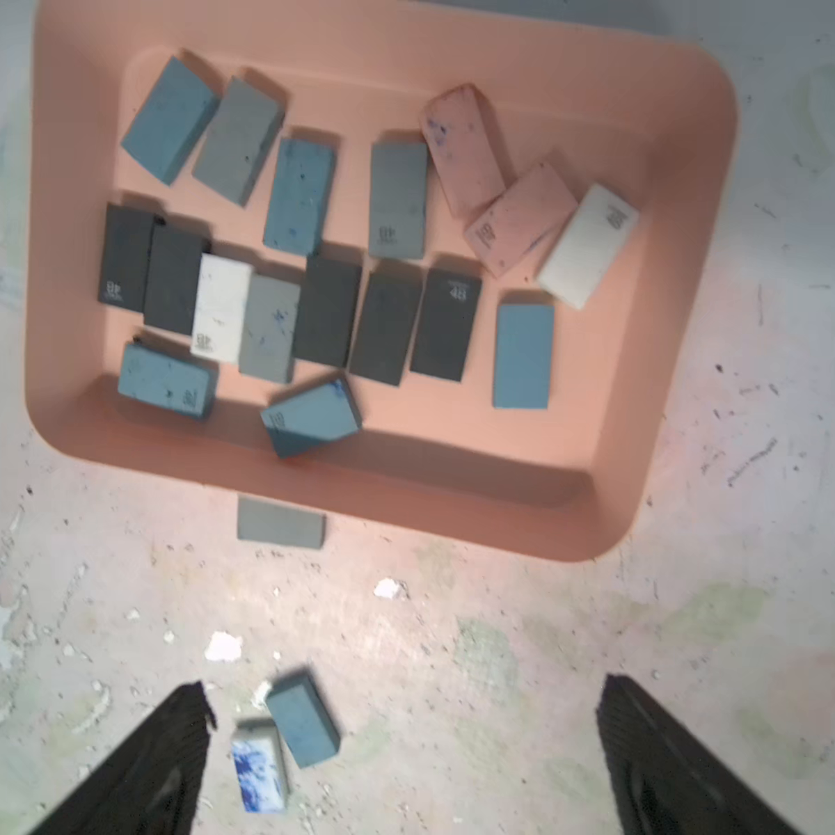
Suppose the image is mirrored top-to-bottom; is the black eraser at (452, 291) then positioned higher in it than the blue eraser at (179, 108)?
A: no B: yes
B
The arm must reach the pale eraser at (225, 276), starting from the black eraser at (452, 291); which direction across the image is that, left or right?
A: right B: left
B
After a left-right flip of the image, is the blue eraser at (179, 108) to the left or right of the black eraser at (452, 291)?
A: right B: left
A
